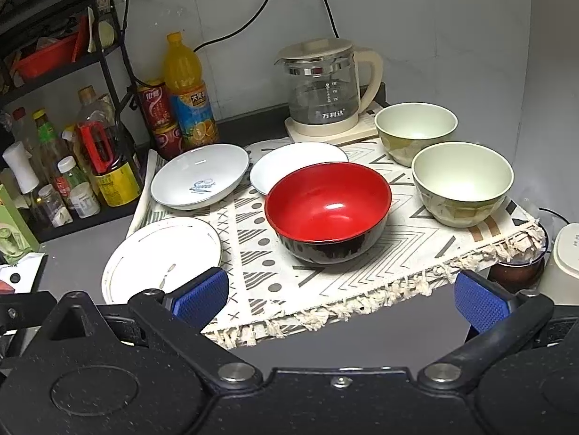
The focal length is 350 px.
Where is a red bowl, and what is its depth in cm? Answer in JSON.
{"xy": [329, 210], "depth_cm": 51.1}
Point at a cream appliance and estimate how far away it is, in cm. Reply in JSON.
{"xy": [321, 70], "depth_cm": 61.3}
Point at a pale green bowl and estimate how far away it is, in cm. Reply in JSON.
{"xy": [462, 183], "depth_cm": 54.0}
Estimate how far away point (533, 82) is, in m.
0.985
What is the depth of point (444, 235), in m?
0.473
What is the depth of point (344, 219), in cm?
50.2
